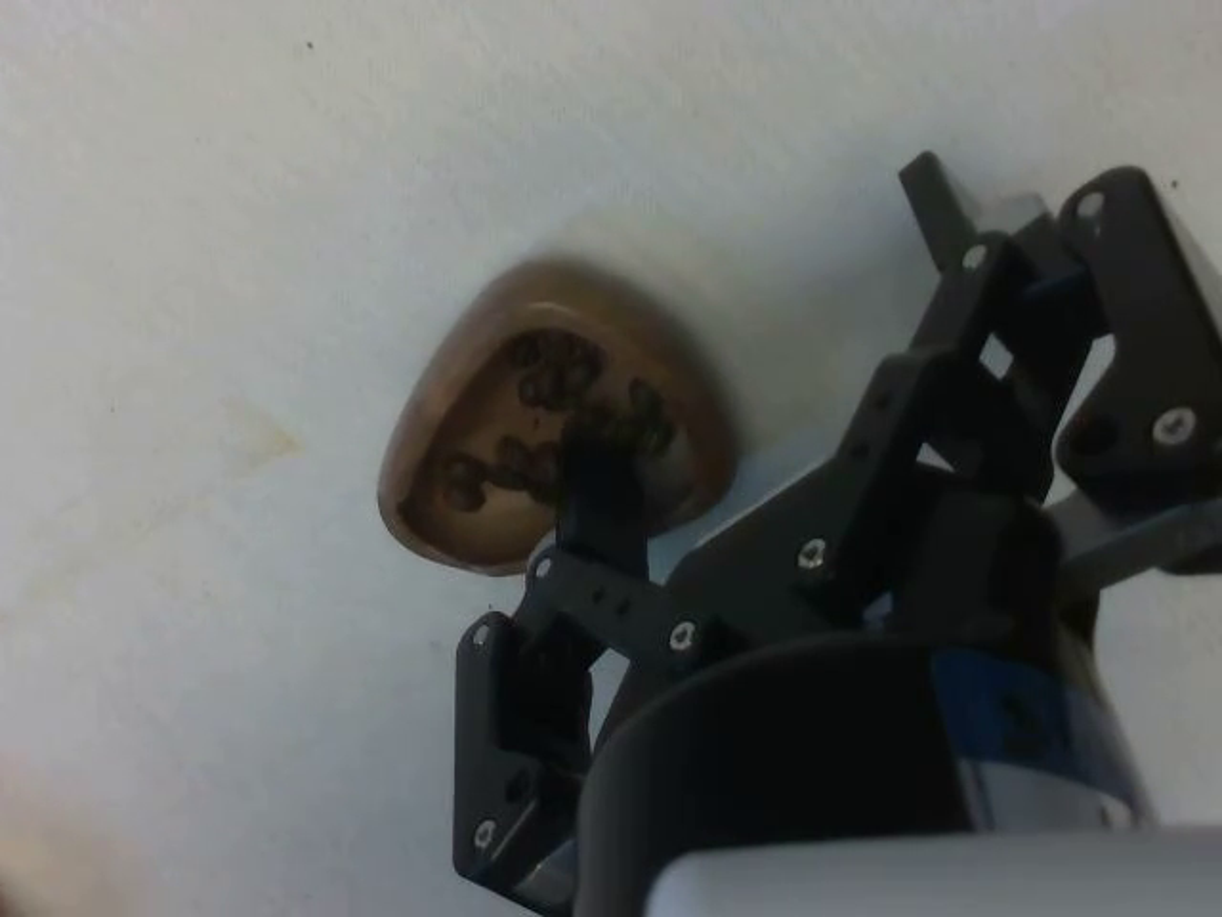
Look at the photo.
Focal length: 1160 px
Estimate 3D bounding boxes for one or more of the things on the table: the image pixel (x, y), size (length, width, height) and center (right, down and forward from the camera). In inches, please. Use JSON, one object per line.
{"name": "brown bowl", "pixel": [548, 348], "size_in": [3.5, 2.9, 1.0], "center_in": [-0.6, 0.0, 11.3]}

